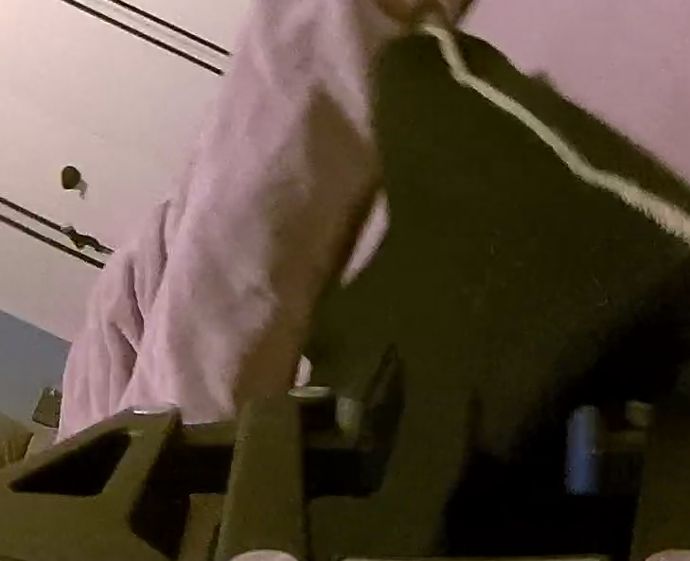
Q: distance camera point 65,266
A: Point 65,266 sits 235 cm from the camera.
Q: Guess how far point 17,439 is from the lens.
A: The camera is separated from point 17,439 by 182 cm.
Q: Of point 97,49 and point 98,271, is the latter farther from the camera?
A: Yes.
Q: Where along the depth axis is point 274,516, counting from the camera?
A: The distance between the lens and point 274,516 is 7 cm.
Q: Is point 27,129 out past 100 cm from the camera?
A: Yes.
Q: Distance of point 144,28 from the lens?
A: Point 144,28 appears at a camera distance of 195 cm.
